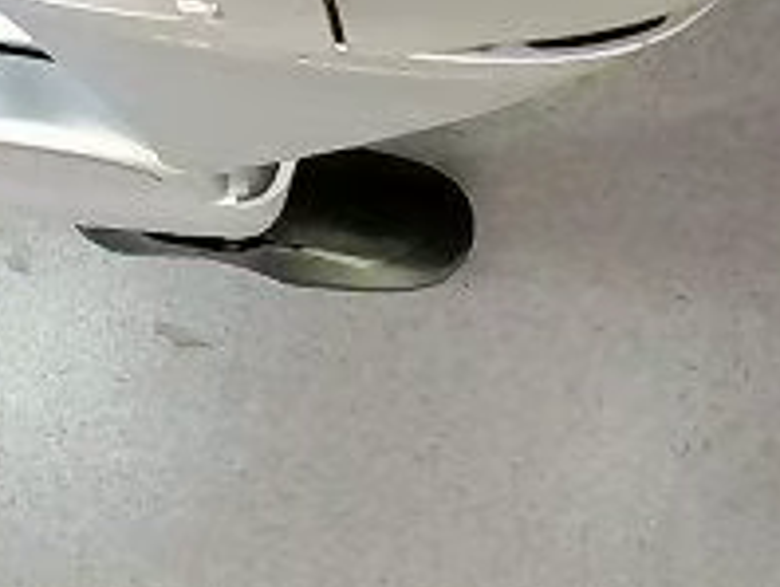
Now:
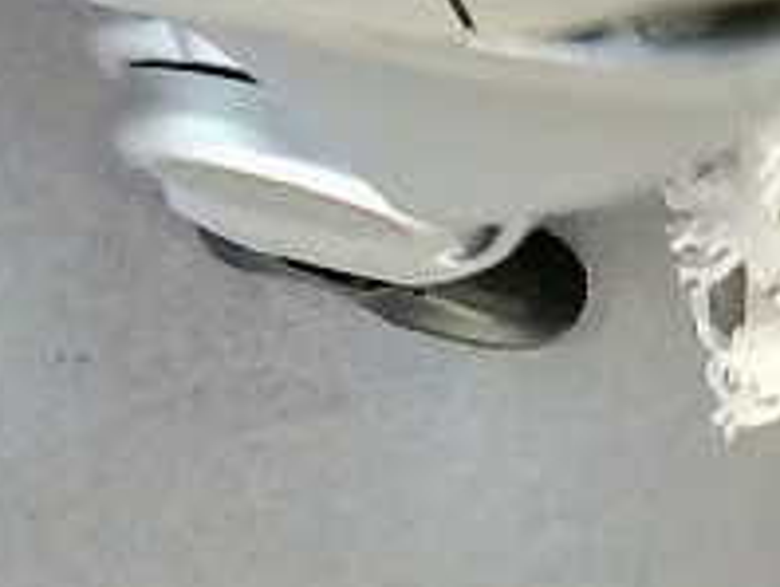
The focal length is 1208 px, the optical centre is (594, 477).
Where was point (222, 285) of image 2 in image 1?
out of view
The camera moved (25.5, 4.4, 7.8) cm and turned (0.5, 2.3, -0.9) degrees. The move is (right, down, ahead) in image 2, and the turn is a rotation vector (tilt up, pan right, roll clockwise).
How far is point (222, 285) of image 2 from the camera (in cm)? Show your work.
Same point in image 1: out of view, so can't triangulate
Depth by eye ≈ 53.0 cm
